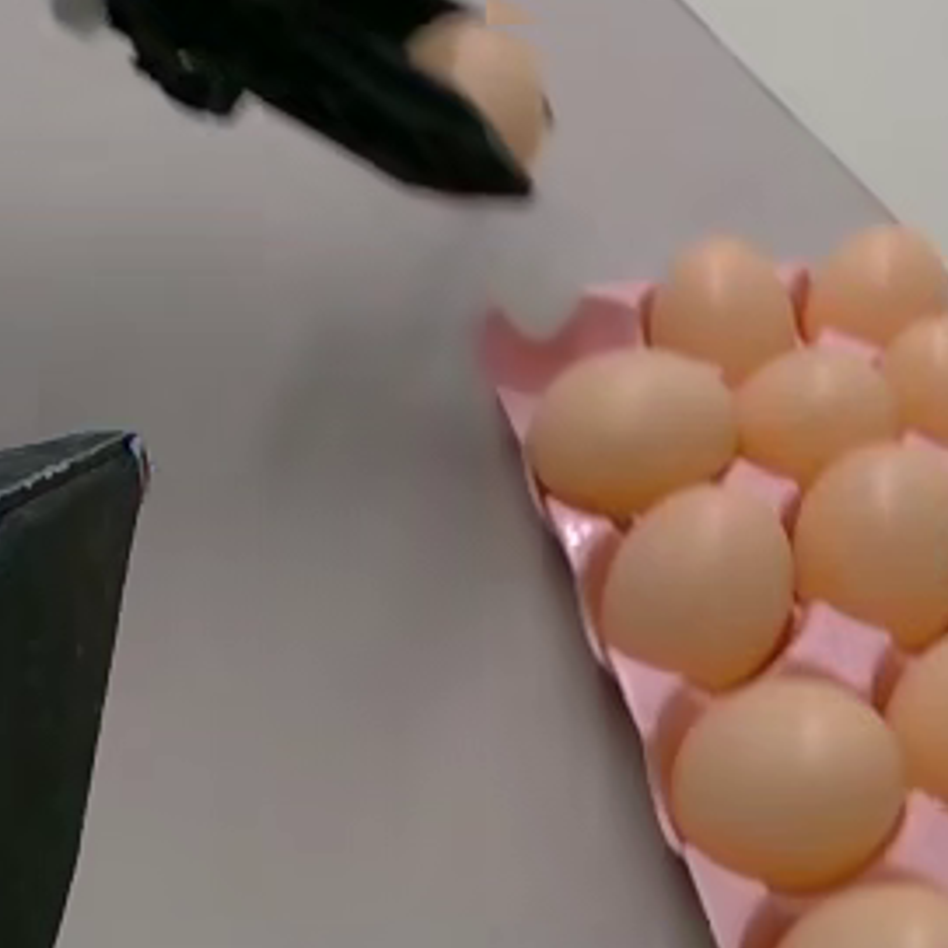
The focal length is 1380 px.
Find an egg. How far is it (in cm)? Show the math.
Pixel: (785, 785)
Edges: (697, 717), (883, 841)
Apparent span = √((883 − 697)² + (841 − 717)²) = 224 px
Physical span ≈ 4.1 cm
Distance from the camera = focal length × physical span / apparent span = 1380 × 4.1 / 224 = 25.3 cm
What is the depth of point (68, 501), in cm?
8.4
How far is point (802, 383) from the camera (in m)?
0.339
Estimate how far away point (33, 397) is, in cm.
38.1
